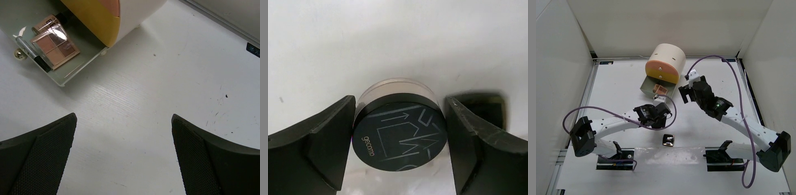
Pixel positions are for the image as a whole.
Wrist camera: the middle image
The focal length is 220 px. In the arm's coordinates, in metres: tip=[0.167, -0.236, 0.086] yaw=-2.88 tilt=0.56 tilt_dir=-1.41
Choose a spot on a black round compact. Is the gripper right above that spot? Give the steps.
Black round compact: at (400, 133)
Where the gripper would land: (400, 101)
Offset right in the image ≈ 0.000 m
Offset up in the image ≈ -0.009 m
Image right, in the arm's axes = (cos(yaw), sin(yaw)) = (cos(-2.88), sin(-2.88)) = (-0.966, -0.259)
Image up, in the arm's axes = (-sin(yaw), cos(yaw)) = (0.259, -0.966)
Move = offset right × image right + offset up × image up = 0.000 × (-0.966, -0.259) + (-0.009) × (0.259, -0.966) = (-0.002, 0.009) m
New position = tip + move = (0.167, -0.236) + (-0.002, 0.009) = (0.165, -0.227) m
Length of the move = √((-0.002)² + 0.009²) = 0.009 m
Lined up (within 0.02 m)? 0.009 < 0.02, so yes
